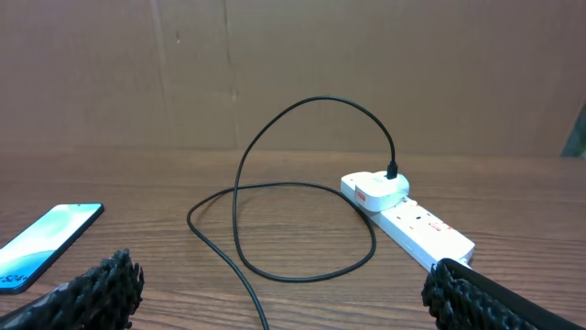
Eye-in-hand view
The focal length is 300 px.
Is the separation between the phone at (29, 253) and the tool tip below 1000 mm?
yes
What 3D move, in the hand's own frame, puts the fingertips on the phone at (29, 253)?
315 mm to the left, 174 mm down, 204 mm forward
